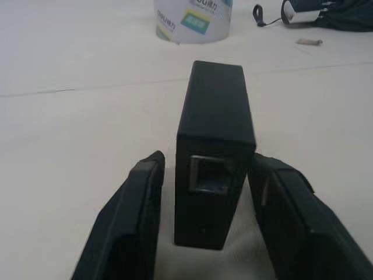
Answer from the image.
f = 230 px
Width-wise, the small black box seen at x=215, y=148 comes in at 2.4 cm.
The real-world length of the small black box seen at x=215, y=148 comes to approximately 8.7 cm.
